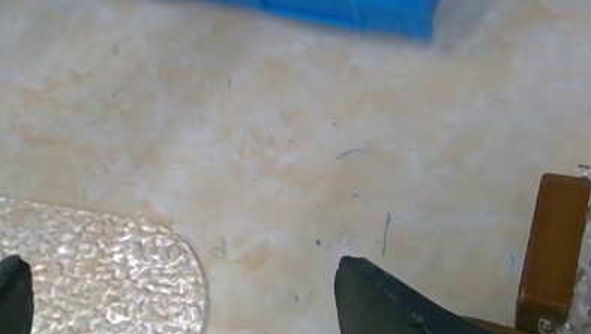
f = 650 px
depth at the spot at [65, 237]: 44 cm
camera depth of the spot at [185, 202]: 42 cm
the spot at [158, 304] distance from lens: 40 cm
the spot at [539, 267] distance from lens: 27 cm
the spot at [485, 225] depth (from camera): 36 cm
lens-to-spot at [78, 210] distance: 44 cm
the spot at [542, 253] camera depth: 27 cm
